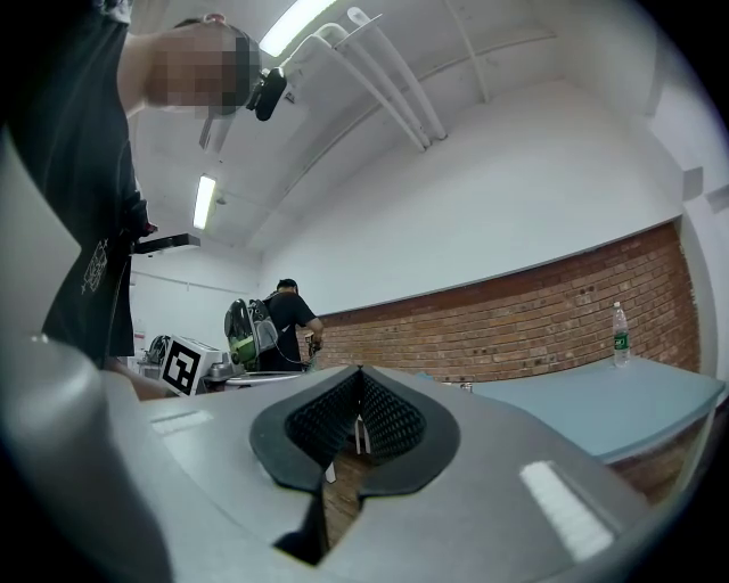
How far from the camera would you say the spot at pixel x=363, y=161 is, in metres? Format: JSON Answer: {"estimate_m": 1.767}
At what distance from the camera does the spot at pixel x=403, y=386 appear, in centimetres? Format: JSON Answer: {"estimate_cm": 8.2}
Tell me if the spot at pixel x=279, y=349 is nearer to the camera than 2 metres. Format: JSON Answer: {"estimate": true}
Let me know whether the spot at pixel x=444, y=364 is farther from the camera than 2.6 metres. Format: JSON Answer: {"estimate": false}
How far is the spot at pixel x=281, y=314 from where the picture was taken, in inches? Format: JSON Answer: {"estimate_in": 45.3}
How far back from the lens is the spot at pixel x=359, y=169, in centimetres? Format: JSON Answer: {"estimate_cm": 187.5}
